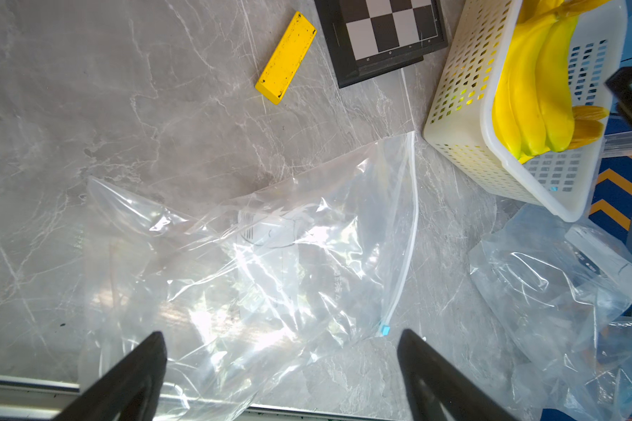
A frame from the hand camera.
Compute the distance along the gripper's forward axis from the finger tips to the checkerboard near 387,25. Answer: 27 centimeters
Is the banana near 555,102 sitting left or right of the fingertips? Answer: right
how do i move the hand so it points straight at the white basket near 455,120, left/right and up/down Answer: 21 centimeters to the right / 5 centimeters up
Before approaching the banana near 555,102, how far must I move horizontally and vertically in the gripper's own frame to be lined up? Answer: 34 centimeters to the right / 6 centimeters up
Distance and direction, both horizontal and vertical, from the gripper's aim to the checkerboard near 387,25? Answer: 12 centimeters to the right / 14 centimeters up
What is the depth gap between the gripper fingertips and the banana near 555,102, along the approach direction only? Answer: 26 centimeters
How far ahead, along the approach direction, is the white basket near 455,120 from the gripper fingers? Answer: 24 centimeters
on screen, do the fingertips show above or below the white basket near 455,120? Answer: below
